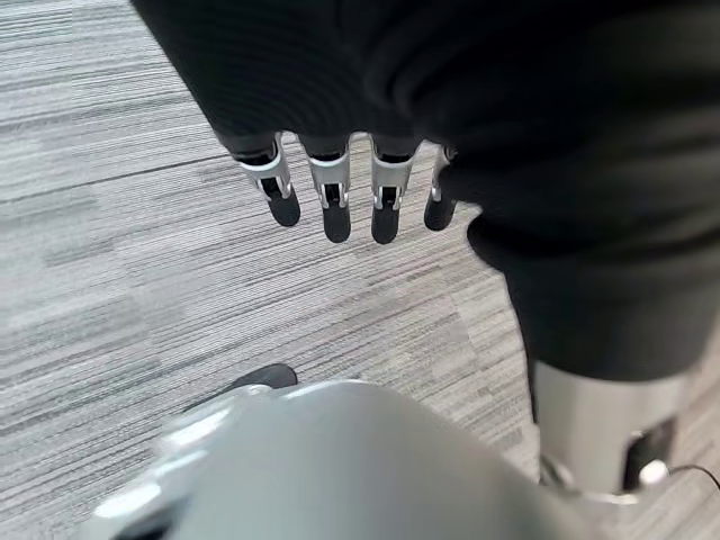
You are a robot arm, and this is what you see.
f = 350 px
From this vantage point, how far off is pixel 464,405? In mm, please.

590 mm

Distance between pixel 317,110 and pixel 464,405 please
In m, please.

0.588 m

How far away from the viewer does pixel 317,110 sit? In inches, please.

3.1 in

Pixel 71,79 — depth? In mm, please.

448 mm

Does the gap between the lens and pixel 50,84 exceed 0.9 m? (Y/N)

N

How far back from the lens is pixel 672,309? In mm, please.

61 mm

